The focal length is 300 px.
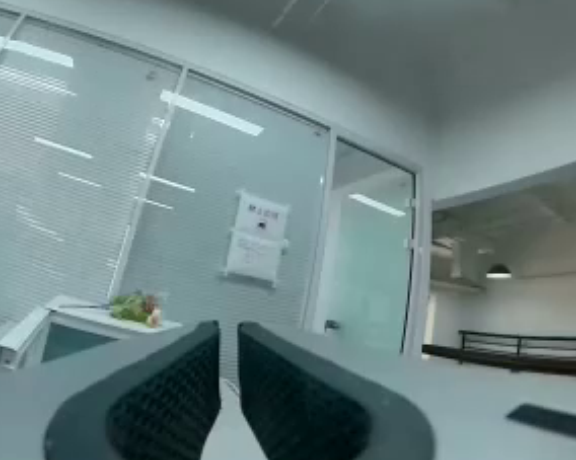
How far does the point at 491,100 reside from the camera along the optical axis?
2.415m

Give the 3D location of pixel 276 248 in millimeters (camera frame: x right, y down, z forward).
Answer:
(-67, 115, 1927)

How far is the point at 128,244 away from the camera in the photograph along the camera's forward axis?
1493mm

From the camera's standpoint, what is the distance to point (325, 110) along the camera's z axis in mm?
2252

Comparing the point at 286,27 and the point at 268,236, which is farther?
the point at 286,27

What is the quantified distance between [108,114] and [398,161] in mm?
2275

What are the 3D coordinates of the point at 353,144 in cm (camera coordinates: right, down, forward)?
(53.2, -65.5, 236.1)

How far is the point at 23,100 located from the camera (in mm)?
1226

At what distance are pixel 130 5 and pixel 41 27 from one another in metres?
0.645

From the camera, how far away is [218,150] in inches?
70.60

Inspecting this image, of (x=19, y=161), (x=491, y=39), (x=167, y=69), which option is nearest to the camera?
(x=19, y=161)

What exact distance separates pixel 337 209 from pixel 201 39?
5.169 ft

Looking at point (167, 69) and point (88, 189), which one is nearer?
point (88, 189)

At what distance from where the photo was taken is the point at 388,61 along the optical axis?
2.677 metres

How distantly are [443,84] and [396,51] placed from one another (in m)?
0.609

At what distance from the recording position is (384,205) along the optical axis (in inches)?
98.93

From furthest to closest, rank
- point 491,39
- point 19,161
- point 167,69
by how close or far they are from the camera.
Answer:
point 491,39 > point 167,69 > point 19,161

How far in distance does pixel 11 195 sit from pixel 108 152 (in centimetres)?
58.9

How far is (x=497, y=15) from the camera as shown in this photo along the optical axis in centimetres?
227.8

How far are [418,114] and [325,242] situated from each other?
1.724m

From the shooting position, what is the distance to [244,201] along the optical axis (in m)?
1.842

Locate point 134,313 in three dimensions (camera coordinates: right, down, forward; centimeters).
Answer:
(-47.5, 28.2, 90.5)

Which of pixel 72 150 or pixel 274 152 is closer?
pixel 72 150
